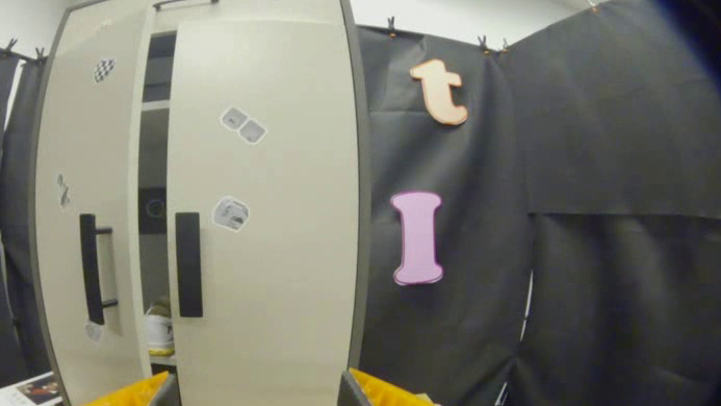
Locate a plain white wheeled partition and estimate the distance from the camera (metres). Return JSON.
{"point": null, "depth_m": null}
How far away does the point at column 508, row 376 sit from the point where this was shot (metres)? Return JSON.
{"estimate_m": 1.072}
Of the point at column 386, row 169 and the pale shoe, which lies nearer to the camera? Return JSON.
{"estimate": "pale shoe"}
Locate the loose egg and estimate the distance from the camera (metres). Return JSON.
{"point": null, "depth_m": null}
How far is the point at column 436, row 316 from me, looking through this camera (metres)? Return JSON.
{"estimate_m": 1.036}
